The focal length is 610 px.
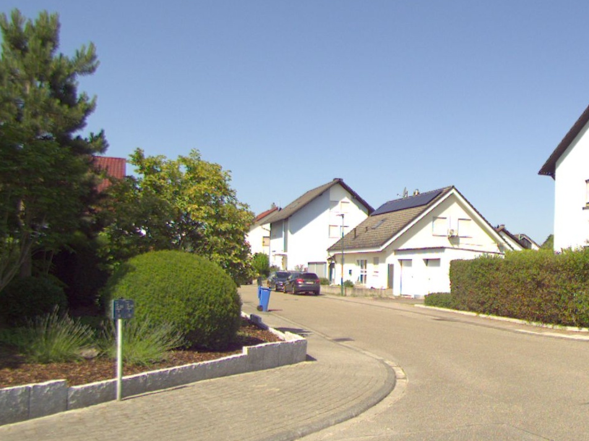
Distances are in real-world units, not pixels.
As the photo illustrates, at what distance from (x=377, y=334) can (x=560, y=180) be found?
16.9m

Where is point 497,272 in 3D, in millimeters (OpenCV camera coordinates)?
(6981, 1687, 20247)

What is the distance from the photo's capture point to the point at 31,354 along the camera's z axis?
798 cm

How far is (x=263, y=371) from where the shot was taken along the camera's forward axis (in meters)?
8.48

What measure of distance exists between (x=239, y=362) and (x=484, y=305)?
49.4 ft

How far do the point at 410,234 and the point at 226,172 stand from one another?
30674 mm

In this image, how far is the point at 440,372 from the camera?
8918 mm

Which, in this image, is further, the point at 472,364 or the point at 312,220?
the point at 312,220

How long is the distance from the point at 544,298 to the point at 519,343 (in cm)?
551

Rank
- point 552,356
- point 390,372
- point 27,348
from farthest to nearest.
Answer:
point 552,356, point 390,372, point 27,348

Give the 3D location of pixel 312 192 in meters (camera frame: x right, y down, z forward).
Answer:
(2.16, -2.94, 68.29)

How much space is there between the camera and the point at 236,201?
14.0m

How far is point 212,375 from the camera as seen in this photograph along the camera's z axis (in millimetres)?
8186

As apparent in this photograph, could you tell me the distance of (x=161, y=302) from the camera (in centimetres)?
911

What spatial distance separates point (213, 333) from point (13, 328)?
9.73 feet

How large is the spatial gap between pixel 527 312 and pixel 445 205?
997 inches

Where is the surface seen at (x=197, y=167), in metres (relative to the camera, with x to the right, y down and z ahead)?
(-1.97, -1.05, 13.38)

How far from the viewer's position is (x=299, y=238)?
6847 centimetres

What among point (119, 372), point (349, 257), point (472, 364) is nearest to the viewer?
point (119, 372)

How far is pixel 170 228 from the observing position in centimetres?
1444

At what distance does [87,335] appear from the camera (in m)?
9.77

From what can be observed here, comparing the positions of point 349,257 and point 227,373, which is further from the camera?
point 349,257

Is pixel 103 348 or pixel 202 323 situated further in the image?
pixel 202 323
